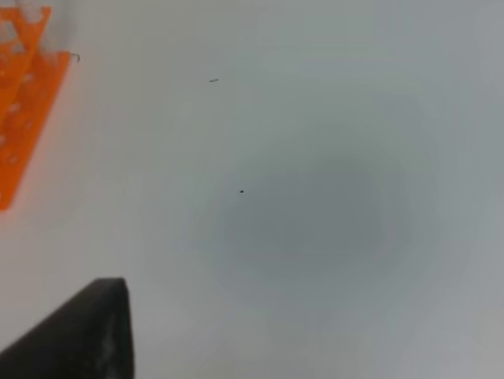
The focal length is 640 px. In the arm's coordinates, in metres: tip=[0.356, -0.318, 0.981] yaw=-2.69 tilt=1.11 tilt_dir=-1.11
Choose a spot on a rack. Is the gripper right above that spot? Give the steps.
Rack: pixel (1, 133)
Where the gripper would land: below the picture
Error right in the picture ~ -0.227 m
Error up in the picture ~ 0.271 m
Picture right, in the arm's axes = (cos(yaw), sin(yaw)) = (cos(-2.69), sin(-2.69)) = (-0.900, -0.436)
Picture up, in the arm's axes = (-sin(yaw), cos(yaw)) = (0.436, -0.900)
Move = error right * picture right + error up * picture up = -0.227 * (-0.900, -0.436) + 0.271 * (0.436, -0.900) = (0.322, -0.145) m
New position = tip + move = (0.356, -0.318) + (0.322, -0.145) = (0.678, -0.463) m
Length of the move = sqrt(0.322**2 + (-0.145)**2) = 0.353 m
Lined up (within 0.02 m)? 0.353 >= 0.02, so no
